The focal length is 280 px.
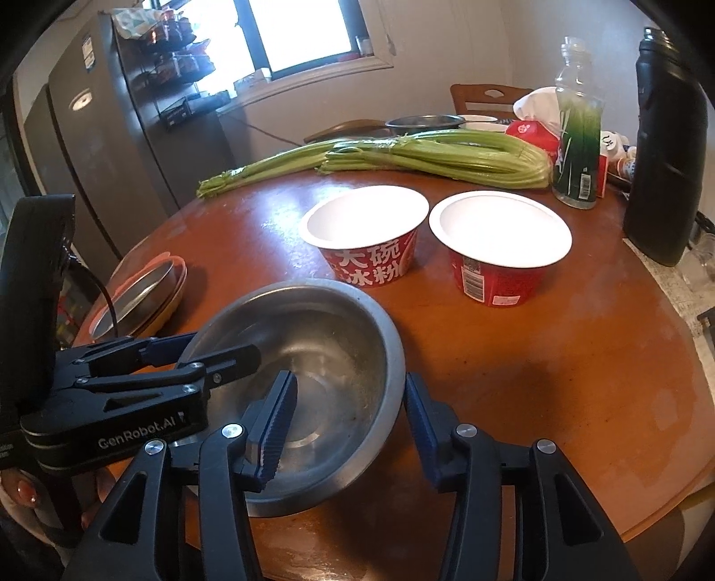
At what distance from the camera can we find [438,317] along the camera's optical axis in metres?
0.192

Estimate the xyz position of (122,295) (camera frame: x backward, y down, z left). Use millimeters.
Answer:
(-274, -13, 309)

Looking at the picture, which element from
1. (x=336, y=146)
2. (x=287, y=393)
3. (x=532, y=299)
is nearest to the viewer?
(x=287, y=393)

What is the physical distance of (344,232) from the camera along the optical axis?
25.3 centimetres

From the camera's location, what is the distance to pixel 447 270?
0.740 feet

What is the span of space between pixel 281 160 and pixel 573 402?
2.068 ft

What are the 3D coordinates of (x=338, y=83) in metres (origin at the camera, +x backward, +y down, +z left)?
(-1.008, -1.068, 0.067)

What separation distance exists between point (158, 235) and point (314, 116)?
1.025 metres

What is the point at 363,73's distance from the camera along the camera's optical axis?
3.161 ft

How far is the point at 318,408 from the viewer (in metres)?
0.148

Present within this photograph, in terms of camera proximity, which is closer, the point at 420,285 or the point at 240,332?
the point at 240,332

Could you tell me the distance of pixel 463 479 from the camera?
0.190 feet

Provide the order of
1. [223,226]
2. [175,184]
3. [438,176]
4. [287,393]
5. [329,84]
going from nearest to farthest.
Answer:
[287,393]
[438,176]
[223,226]
[175,184]
[329,84]

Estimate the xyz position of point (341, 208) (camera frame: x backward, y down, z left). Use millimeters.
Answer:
(-251, -91, 11)

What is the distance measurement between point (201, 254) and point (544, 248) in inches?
16.59

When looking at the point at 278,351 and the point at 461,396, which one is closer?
the point at 461,396

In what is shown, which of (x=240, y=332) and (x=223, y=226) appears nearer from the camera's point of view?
(x=240, y=332)

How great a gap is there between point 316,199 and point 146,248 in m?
0.417

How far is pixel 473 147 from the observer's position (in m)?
0.314

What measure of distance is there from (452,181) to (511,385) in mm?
315

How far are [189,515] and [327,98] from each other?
1491mm

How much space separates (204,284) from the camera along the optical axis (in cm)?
30.1

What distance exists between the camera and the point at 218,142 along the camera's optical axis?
1.109 m
